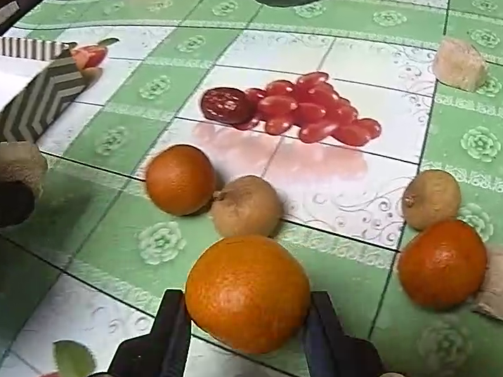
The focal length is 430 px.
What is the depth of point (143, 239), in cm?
19.1
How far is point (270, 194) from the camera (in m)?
0.168
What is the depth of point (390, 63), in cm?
23.4
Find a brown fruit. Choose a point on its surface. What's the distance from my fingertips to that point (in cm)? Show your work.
Where the fingertips would meet: pixel (247, 311), depth ~ 12.9 cm
Brown fruit: pixel (246, 206), depth ~ 16.3 cm
Ahead = object depth - fingertip depth = 16.3 - 12.9 = 3.4 cm
Right of the fingertips ~ 0.0 cm
Down from the fingertips ~ -3.1 cm
Straight-line distance = sqrt(ahead**2 + right**2 + down**2) = sqrt(3.4**2 + 0.0**2 + (-3.1)**2) = 4.6 cm
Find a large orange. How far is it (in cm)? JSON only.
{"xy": [246, 293], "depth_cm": 10.3}
